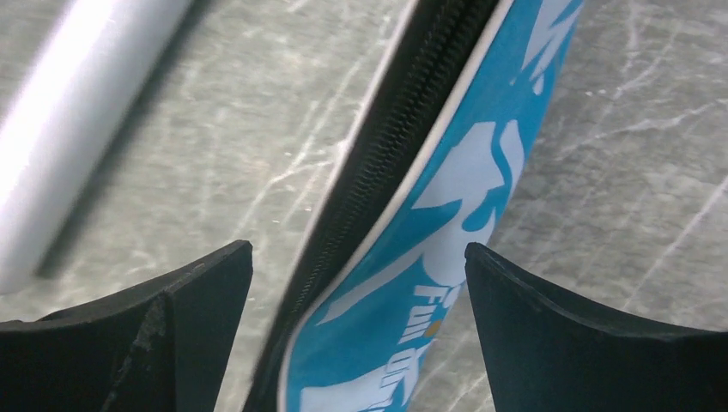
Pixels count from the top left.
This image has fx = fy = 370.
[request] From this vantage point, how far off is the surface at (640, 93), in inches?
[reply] It's 11.7in away.
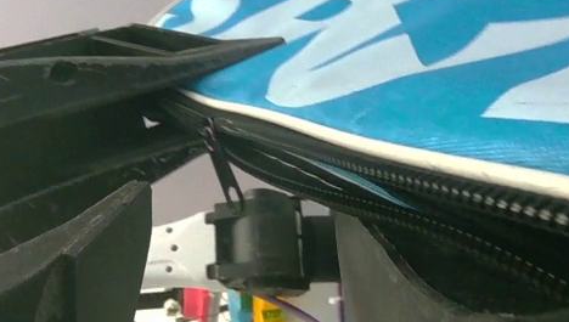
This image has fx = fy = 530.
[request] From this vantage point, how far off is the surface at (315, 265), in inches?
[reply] It's 18.8in away.
